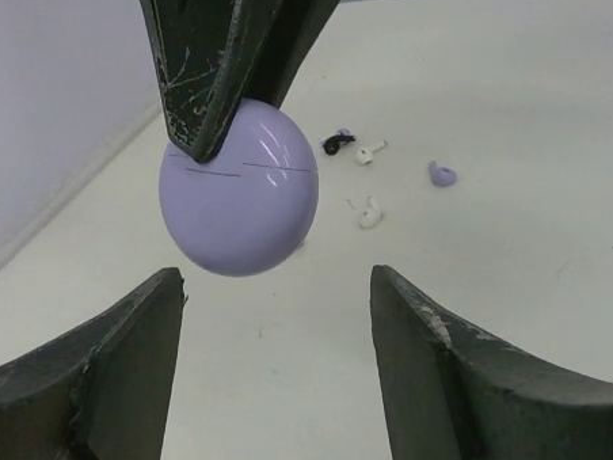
<question>How far from pixel (171, 417) is pixel (244, 21), in cm? Answer in JSON.</question>
<answer>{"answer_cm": 32.4}</answer>
<question>What's the depth of pixel (244, 250) in this frame, in cm? Answer in JSON.</question>
<answer>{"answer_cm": 13.7}</answer>
<question>Is pixel (217, 186) nearer to the camera than pixel (105, 107), or the other way round? Answer in JSON.</question>
<answer>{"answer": "pixel (217, 186)"}</answer>
